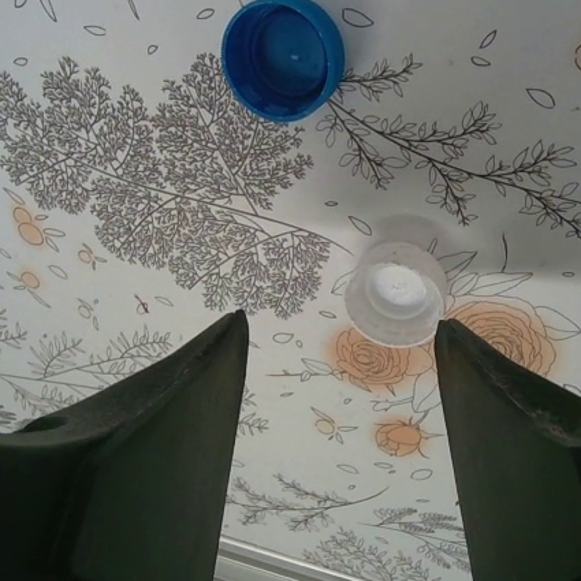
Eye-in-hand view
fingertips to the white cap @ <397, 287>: 3.0 centimetres
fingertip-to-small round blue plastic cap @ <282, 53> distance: 7.7 centimetres
